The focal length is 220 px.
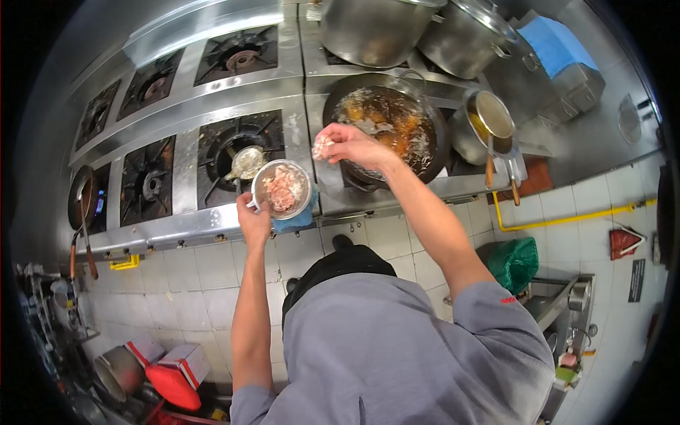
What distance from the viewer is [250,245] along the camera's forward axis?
429mm

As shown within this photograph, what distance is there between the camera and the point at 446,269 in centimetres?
35.2

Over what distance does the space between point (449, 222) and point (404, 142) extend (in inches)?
14.08

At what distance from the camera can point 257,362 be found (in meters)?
0.308

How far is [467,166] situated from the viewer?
733 millimetres

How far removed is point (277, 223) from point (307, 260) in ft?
2.496

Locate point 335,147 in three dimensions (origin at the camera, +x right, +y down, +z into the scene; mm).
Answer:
(-13, -125, 398)

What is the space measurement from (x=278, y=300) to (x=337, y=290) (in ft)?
3.485

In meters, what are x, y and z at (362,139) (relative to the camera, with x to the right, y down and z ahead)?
(0.036, -0.138, 0.386)

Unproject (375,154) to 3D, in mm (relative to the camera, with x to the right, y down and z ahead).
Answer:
(61, -110, 385)

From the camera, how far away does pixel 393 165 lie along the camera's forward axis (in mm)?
381

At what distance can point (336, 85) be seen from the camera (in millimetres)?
562

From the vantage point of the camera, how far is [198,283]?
1158 mm

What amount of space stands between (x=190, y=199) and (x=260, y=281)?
387 millimetres

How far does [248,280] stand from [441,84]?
3.070ft

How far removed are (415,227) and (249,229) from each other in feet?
1.126

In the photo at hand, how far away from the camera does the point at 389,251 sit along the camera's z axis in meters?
1.455

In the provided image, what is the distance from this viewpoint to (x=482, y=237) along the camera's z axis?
1543mm
